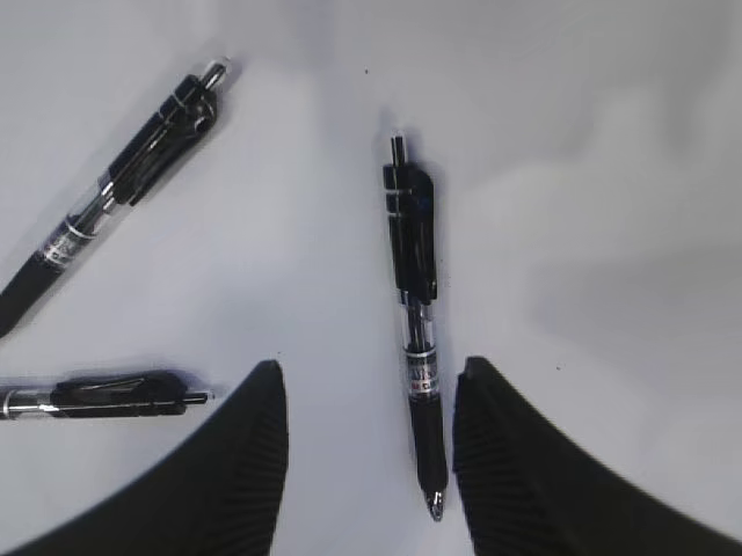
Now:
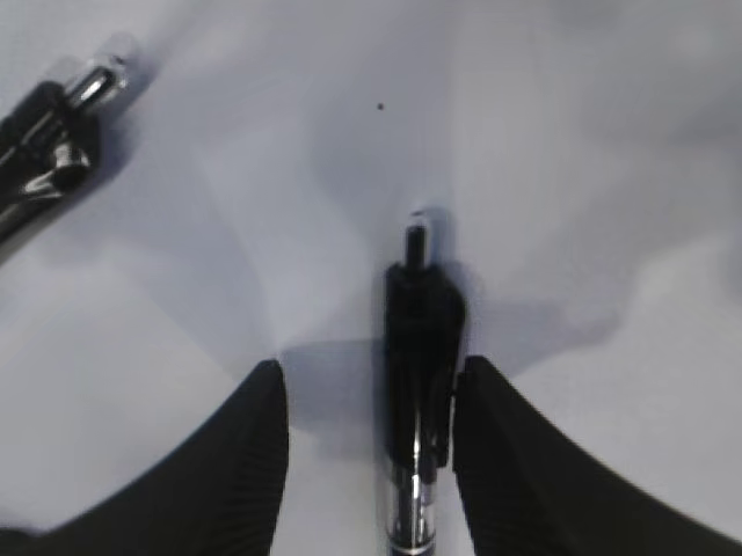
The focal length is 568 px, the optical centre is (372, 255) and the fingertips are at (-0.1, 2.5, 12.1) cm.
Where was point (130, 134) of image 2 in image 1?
[232, 102]
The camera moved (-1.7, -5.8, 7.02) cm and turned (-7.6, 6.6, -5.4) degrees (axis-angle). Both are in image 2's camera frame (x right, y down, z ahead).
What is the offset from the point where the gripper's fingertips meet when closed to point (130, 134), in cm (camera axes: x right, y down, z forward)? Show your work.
Match in image 1: (232, 102)
Lens distortion: small
With the camera's turn undone = (232, 102) rotated by (7.6, -6.6, 5.4) degrees = (172, -7)
Parallax in y = -7 − 134 = -141 px
Pixels from centre = -7 − 255 = -262 px
Depth = (focal length × move down − pixels from centre × move ahead) ÷ parallax = (568 × (-5.8) − (-262) × 7.02) ÷ (-141) = (-3294.4 − (-1839.24)) ÷ (-141) = -1455.16 ÷ (-141) = 10.3 cm
Right of the camera = (x − centre x) × depth ÷ focal length = (130 − 372) × 10.3 ÷ 568 = -4.4 cm
Down from the camera = (y − centre y) × depth ÷ focal length = (134 − 255) × 10.3 ÷ 568 = -2.2 cm
From the fingertips = (right, down, depth) − fingertips = (-4.4, -2.2, 10.3) − (-0.1, 2.5, 12.1) = (-4.3, -4.7, -1.8) cm
Would closing now pinch that exact spot? no
